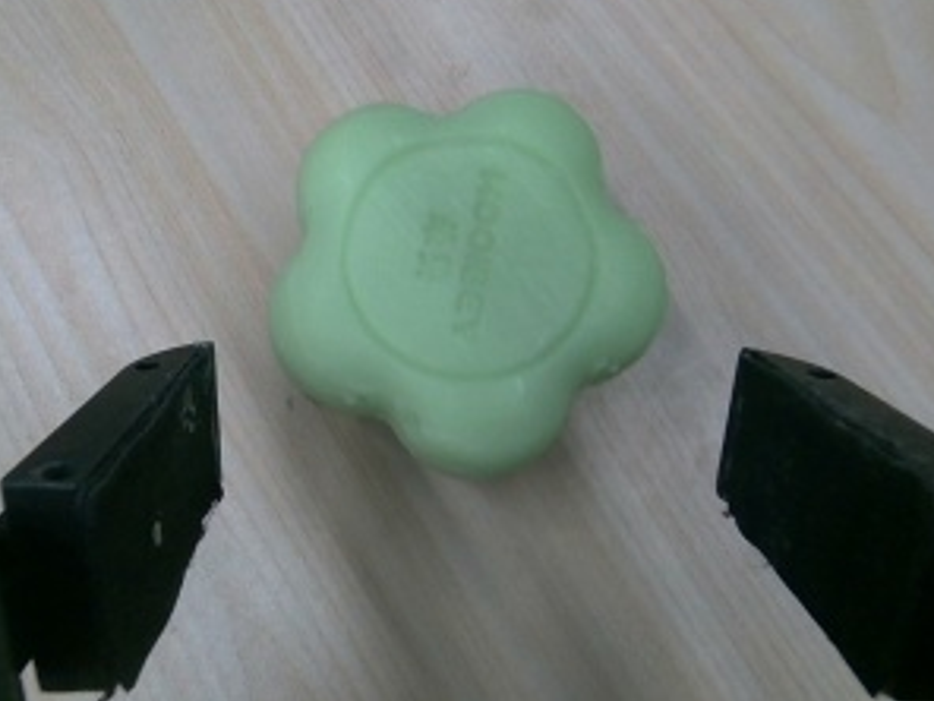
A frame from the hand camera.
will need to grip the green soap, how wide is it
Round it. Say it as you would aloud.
two inches
